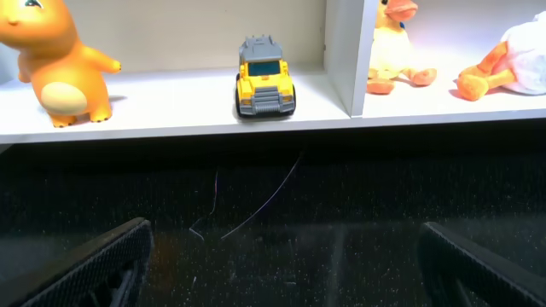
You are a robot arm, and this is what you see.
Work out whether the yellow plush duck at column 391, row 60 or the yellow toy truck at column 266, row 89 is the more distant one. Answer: The yellow plush duck
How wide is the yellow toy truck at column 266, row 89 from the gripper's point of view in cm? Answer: 5.4 cm
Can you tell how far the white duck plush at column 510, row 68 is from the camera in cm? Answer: 30.2 cm
